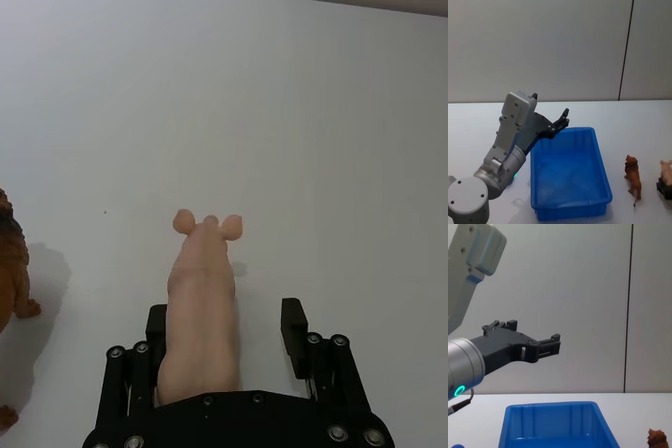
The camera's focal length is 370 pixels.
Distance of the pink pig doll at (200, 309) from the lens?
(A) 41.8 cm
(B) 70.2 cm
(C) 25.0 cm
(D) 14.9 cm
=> D
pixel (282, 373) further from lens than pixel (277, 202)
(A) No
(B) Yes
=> A
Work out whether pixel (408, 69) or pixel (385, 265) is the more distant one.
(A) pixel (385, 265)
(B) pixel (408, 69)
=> B
